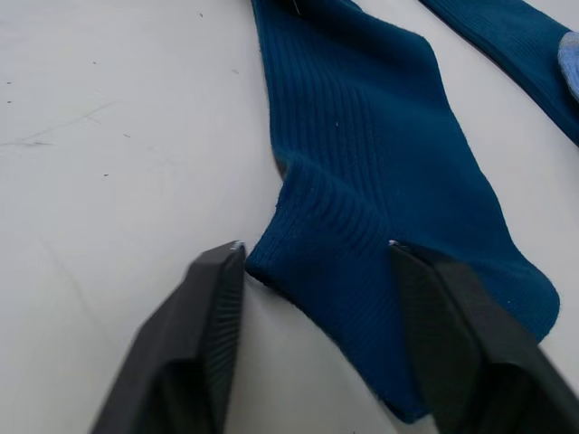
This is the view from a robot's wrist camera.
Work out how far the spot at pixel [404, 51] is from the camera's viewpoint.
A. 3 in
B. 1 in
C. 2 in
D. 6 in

D

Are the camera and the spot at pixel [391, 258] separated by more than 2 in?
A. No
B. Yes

B

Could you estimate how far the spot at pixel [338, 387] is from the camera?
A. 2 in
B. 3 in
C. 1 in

B

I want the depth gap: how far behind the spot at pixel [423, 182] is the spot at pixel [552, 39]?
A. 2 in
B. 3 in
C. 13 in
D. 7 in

B

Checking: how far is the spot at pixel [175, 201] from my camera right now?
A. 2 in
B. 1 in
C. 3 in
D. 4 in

D

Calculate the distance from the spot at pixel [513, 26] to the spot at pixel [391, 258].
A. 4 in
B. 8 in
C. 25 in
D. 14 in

B

